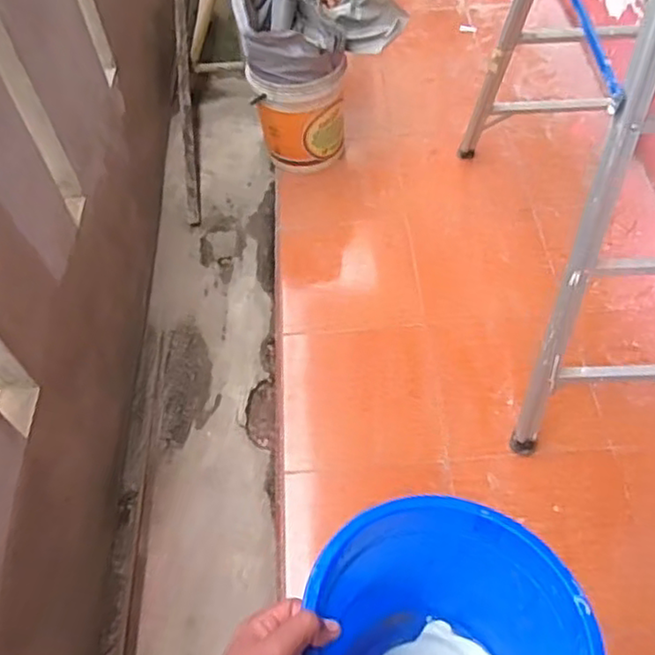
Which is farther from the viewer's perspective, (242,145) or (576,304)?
(242,145)

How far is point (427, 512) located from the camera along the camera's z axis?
0.616 meters

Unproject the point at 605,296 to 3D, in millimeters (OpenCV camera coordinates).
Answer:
(847, -100, 1994)

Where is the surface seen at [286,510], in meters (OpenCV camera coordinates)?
(-0.099, 0.446, 1.662)

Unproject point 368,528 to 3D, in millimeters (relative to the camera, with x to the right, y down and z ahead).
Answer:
(38, 180, 610)

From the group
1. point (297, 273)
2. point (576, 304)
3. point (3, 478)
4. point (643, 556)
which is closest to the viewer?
point (3, 478)

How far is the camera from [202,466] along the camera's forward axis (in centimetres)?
177.2

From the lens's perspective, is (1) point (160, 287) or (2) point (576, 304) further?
(1) point (160, 287)

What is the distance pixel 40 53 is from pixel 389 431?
3.973 ft

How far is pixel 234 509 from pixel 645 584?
974 millimetres

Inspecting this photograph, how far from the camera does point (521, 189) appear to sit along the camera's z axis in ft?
7.479

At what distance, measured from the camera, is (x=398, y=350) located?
1887mm

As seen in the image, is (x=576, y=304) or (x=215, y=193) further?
(x=215, y=193)

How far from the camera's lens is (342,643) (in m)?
0.677

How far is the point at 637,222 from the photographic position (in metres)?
2.177

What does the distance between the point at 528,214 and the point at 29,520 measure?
68.24 inches

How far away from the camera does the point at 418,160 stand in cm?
241.7

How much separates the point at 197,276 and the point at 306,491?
2.718 ft

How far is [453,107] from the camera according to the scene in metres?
2.602

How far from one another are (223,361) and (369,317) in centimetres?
45.4

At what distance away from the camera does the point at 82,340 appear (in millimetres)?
1492

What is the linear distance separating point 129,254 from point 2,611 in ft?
3.441

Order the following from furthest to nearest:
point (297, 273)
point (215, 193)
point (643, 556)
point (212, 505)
1. point (215, 193)
2. point (297, 273)
3. point (212, 505)
4. point (643, 556)
